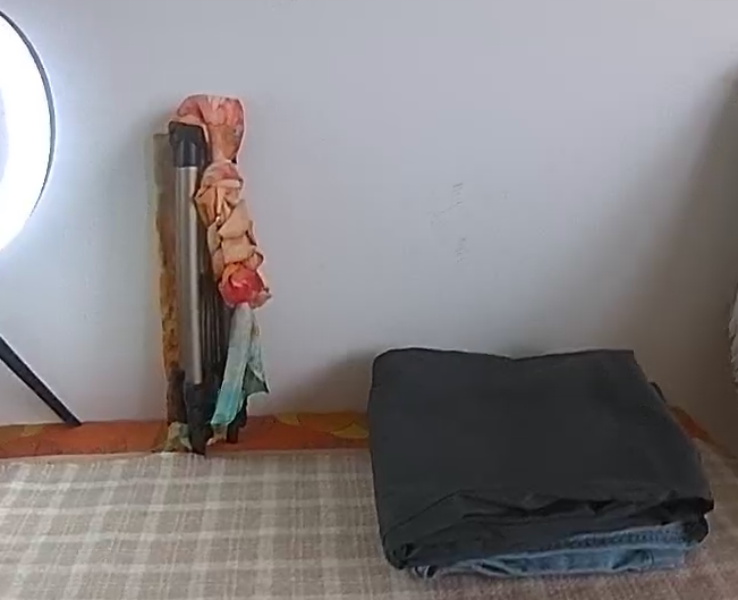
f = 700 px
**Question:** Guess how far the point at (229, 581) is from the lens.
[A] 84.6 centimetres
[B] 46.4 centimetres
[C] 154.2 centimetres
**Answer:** [B] 46.4 centimetres

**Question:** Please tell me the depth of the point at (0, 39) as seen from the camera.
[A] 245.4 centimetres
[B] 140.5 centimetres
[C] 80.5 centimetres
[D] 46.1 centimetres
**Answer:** [D] 46.1 centimetres

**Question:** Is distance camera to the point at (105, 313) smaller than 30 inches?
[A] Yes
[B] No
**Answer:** [A] Yes

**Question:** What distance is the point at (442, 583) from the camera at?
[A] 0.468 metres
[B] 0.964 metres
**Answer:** [A] 0.468 metres

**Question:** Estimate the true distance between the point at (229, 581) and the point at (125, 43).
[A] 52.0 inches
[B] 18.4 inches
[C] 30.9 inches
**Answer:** [B] 18.4 inches

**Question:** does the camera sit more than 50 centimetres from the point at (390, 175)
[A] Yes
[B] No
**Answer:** [A] Yes

